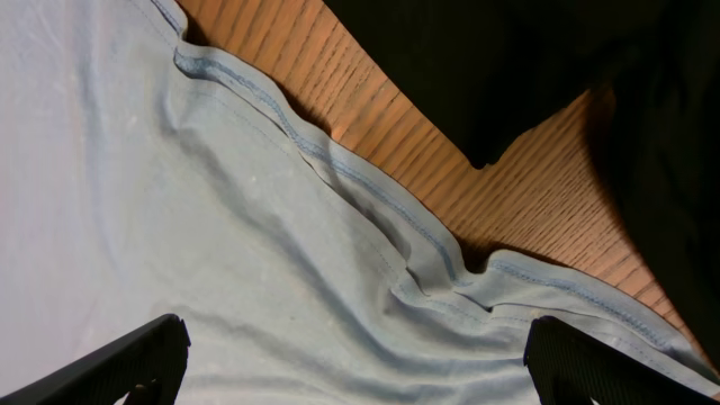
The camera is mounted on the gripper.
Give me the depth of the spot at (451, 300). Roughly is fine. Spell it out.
two hundred twenty-two millimetres

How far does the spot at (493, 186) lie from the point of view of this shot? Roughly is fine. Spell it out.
one hundred ninety-eight millimetres

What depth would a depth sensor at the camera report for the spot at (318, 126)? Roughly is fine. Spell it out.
two hundred seven millimetres

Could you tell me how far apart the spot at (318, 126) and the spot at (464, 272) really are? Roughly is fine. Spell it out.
one hundred twenty millimetres

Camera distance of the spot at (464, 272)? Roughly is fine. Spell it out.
two hundred fifteen millimetres

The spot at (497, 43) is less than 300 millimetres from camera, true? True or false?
true

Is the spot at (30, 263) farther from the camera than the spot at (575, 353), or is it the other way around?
the spot at (30, 263)

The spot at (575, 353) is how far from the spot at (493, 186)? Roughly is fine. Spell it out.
one hundred thirty-two millimetres

